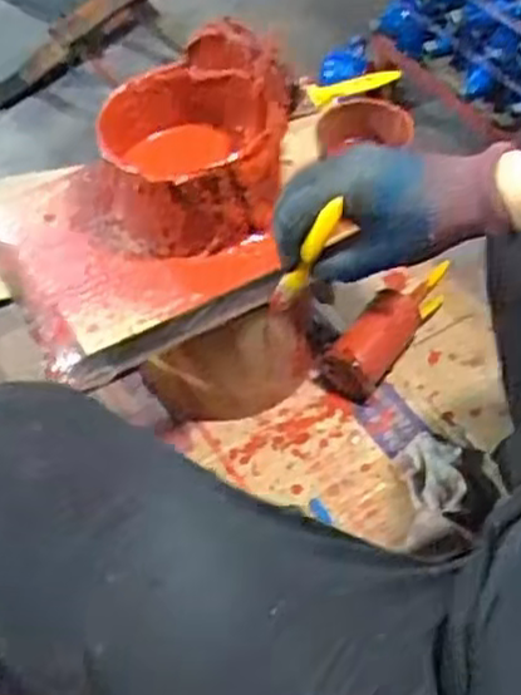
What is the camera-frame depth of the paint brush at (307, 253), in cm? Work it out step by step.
Opposite edges: (342, 199), (278, 309)
Physical size across the view ≈ 8.2 cm
Size in pixels = √((342 - 278)² + (309 - 199)²) = 127 px
Focal length ≈ 860 px
Depth = focal length × physical size / size in pixels = 860 × 8.2 / 127 = 55.5 cm
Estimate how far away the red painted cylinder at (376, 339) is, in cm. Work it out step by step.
Opposite edges: (414, 296), (332, 390)
Physical size across the view ≈ 15.0 cm
Size in pixels = √((414 - 332)² + (390 - 296)²) = 125 px
Depth = focal length × physical size / size in pixels = 860 × 15.0 / 125 = 103.2 cm
